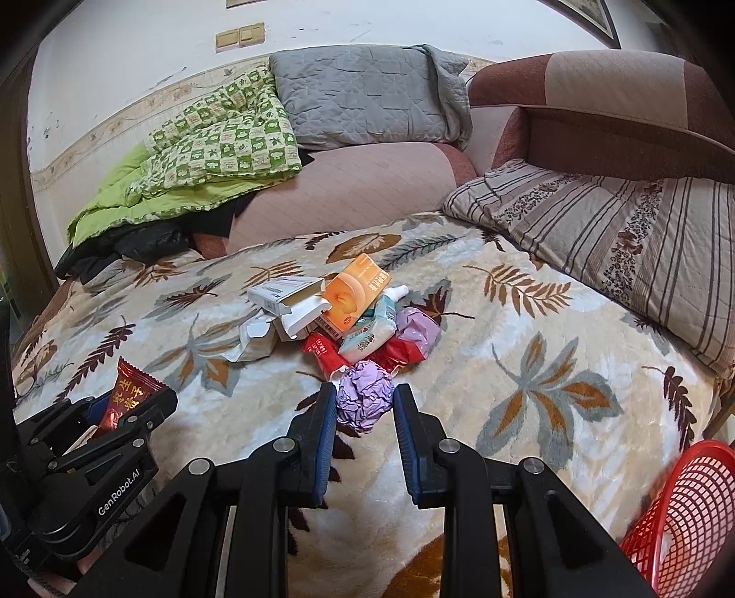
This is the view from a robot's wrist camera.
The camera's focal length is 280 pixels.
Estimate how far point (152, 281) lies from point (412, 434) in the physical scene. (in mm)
654mm
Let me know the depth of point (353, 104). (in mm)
616mm
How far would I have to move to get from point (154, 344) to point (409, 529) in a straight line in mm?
372mm
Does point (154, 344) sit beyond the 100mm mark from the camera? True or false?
True
